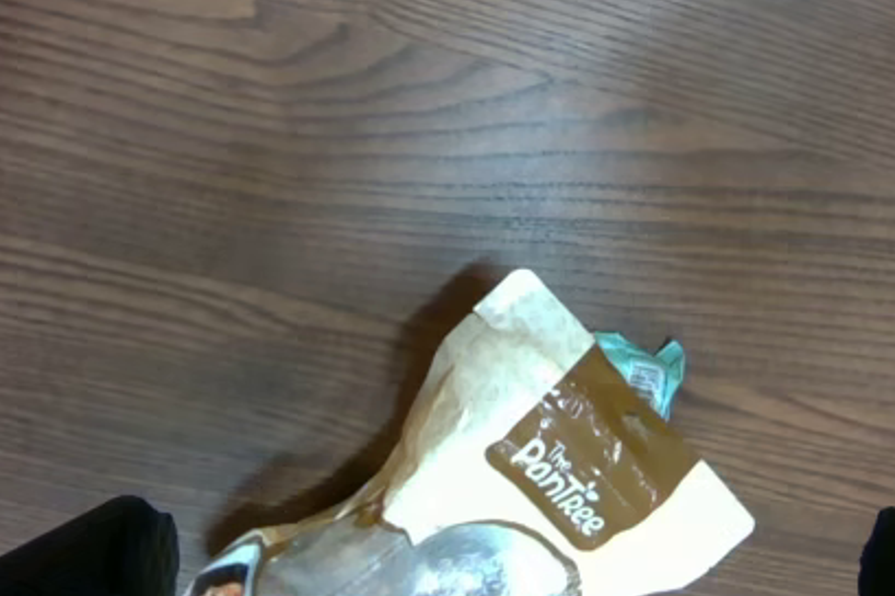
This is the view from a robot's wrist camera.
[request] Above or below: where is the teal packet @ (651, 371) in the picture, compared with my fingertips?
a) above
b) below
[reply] a) above
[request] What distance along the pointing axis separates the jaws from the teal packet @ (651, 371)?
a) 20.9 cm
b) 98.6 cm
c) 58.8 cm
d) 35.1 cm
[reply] a) 20.9 cm
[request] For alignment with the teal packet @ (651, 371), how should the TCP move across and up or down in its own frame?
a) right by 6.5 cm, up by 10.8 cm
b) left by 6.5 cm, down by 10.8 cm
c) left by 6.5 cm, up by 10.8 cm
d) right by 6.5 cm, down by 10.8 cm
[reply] d) right by 6.5 cm, down by 10.8 cm
